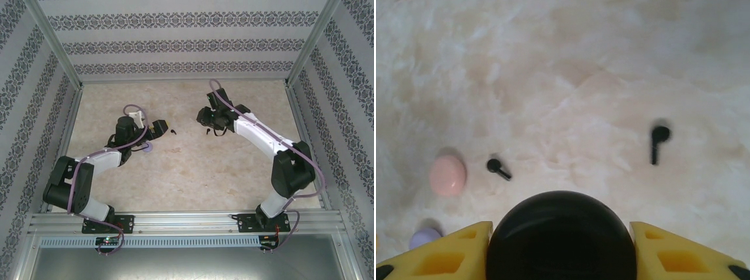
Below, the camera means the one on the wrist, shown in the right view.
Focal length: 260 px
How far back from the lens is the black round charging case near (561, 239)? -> The camera is 76 mm from the black round charging case near (561, 239).
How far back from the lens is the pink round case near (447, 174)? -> The camera is 292 mm from the pink round case near (447, 174).
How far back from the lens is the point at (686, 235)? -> The camera is 206 mm from the point at (686, 235).
